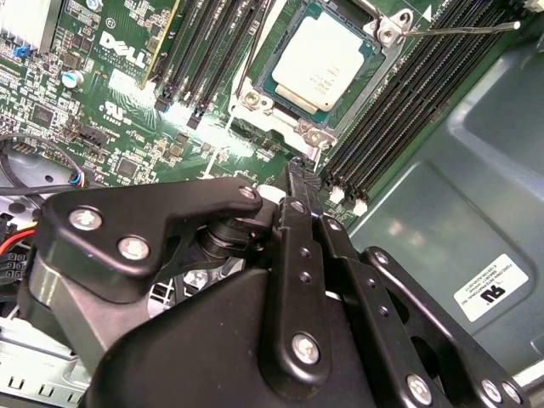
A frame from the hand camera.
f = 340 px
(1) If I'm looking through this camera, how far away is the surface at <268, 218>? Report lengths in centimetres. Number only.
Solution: 12.1
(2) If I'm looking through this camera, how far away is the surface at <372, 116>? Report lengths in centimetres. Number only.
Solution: 21.4
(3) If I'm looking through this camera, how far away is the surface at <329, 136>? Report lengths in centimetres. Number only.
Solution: 22.0
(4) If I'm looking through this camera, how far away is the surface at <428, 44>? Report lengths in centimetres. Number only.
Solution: 19.4
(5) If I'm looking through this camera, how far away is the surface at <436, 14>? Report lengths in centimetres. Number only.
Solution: 18.6
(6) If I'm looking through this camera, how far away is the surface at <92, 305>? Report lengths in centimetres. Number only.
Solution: 6.6
